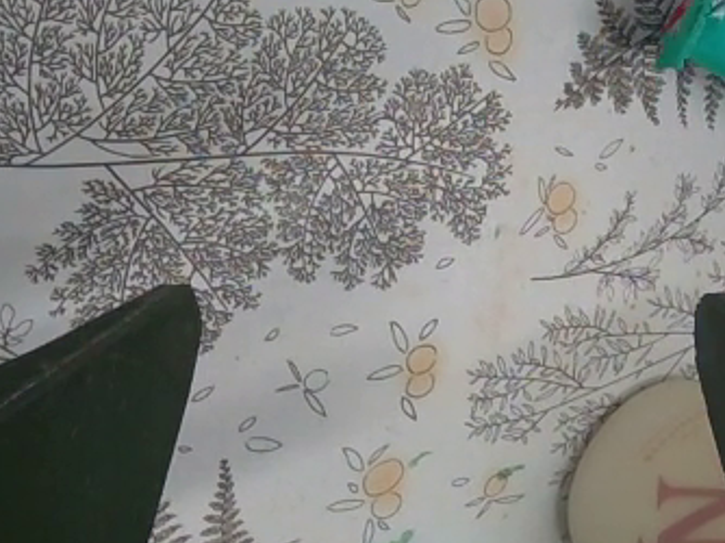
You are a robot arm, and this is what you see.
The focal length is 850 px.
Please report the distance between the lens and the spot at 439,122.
around 21.5cm

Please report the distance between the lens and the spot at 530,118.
around 22.7cm

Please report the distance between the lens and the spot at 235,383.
around 21.6cm

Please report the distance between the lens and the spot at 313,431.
around 23.1cm

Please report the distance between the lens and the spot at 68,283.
around 18.9cm

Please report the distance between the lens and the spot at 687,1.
around 21.6cm

